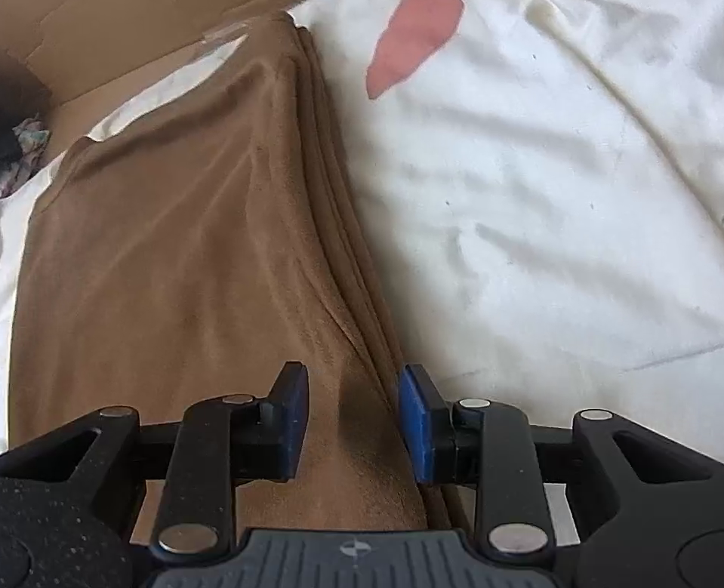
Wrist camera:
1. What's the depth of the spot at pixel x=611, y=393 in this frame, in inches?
6.1 in from the camera.
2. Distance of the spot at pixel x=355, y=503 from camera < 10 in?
yes
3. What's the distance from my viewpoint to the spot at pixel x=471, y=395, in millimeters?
It's about 182 mm away.
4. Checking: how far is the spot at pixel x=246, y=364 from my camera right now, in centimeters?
17.8 cm, roughly.
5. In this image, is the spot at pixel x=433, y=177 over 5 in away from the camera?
yes
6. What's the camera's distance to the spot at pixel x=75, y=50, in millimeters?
Around 513 mm.
